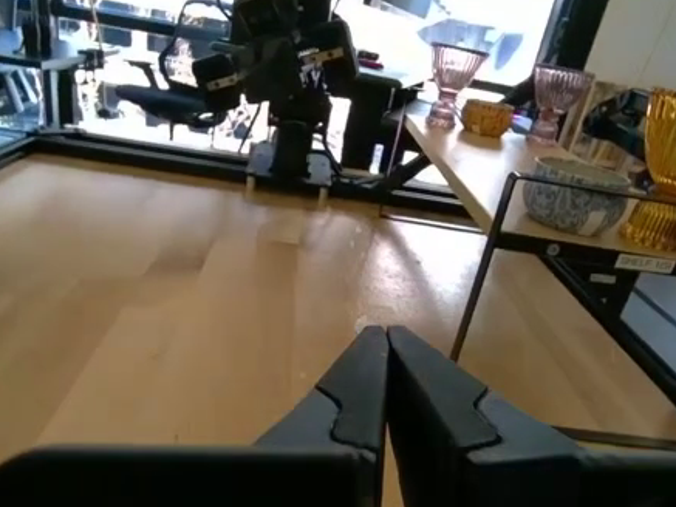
Question: Point (608, 223) — depth in inches?
Answer: 11.8 inches.

Question: Tell me the distance from the viewpoint to point (62, 258). Give it in inches.
Answer: 18.0 inches.

Question: How far does point (152, 113) lie from the point of view of this shot in inches?
Answer: 113.4 inches.

Question: I'd like the distance from the camera to point (308, 152). Give it in inches.
Answer: 29.0 inches.

Question: How far from the camera would you say point (656, 347) is in inches?
Answer: 19.0 inches.

